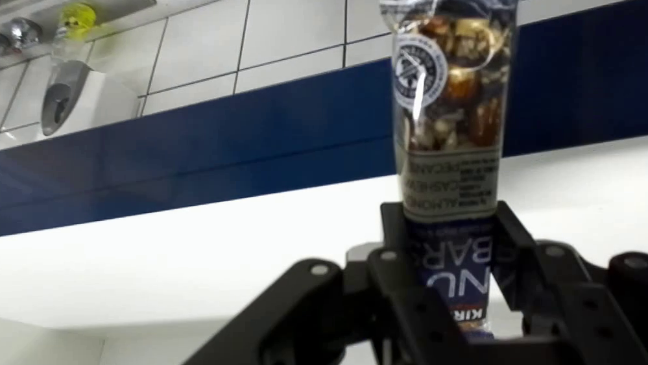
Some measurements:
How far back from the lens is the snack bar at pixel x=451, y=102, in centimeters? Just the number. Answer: 12.8
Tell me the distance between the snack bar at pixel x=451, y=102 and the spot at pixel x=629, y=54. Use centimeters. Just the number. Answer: 12.7
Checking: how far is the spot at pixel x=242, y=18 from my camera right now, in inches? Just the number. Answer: 35.8
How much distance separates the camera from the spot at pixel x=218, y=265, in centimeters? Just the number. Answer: 34.4
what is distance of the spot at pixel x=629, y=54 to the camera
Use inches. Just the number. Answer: 7.9
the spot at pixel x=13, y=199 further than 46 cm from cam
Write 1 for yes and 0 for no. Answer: 0
